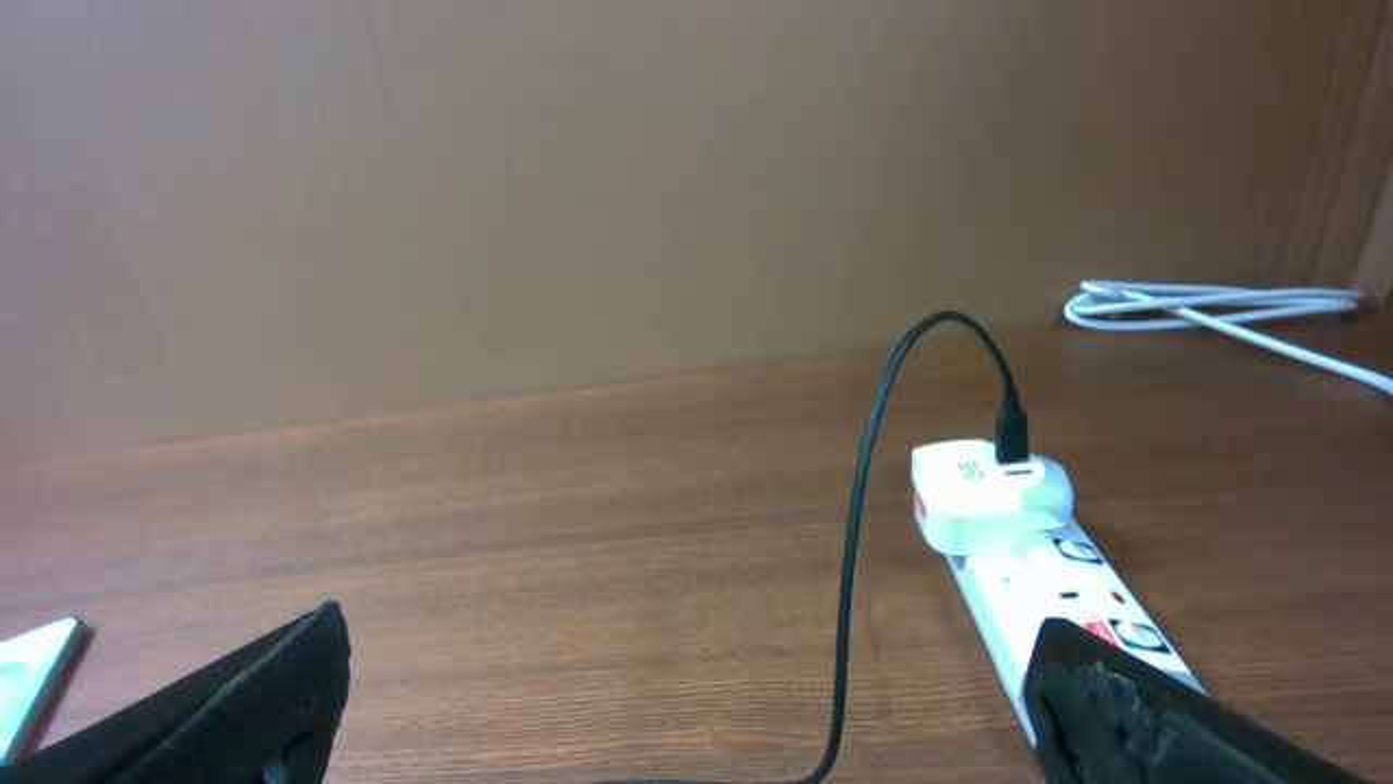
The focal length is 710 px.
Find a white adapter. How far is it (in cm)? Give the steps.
Pixel: (993, 510)
Endpoints: (972, 613), (1097, 548)
Size in the image = √((1097 - 972)² + (613 - 548)²) = 141 px
Actual size ≈ 6.9 cm
Depth = focal length · actual size / size in the image = 710 · 6.9 / 141 = 34.7 cm
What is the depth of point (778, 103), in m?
0.537
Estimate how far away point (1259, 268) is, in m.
0.593
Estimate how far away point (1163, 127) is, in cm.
54.4
